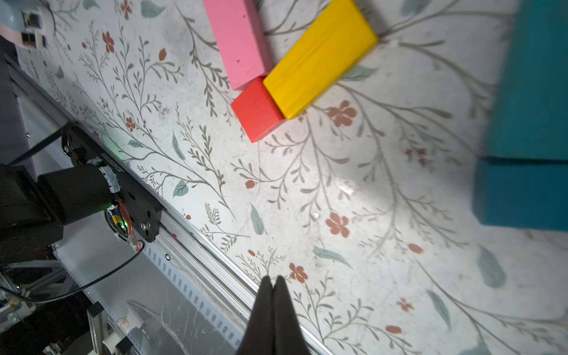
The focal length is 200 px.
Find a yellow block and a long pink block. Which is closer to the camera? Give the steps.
Yellow block: pixel (340, 37), depth ≈ 10.1 cm
Long pink block: pixel (233, 15), depth ≈ 12.1 cm
Comparison: 10.1 < 12.1
Closer to the camera: yellow block
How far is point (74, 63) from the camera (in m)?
0.243
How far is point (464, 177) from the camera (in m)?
0.105
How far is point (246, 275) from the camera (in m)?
0.214
